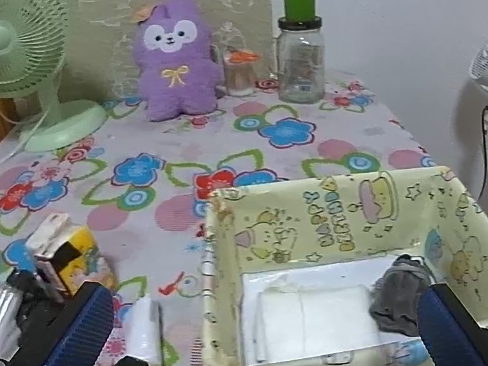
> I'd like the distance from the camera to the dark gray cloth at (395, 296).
Maybe 0.260 metres.
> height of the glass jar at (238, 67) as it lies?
It's 0.079 metres tall.
